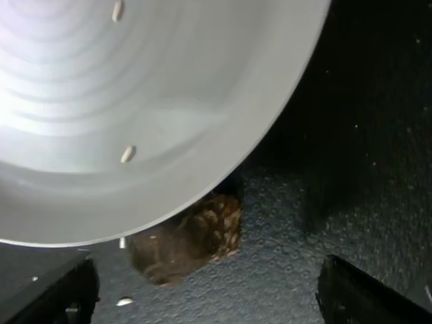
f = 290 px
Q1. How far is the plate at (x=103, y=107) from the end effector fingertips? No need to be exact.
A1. Around 3 in, I'd say.

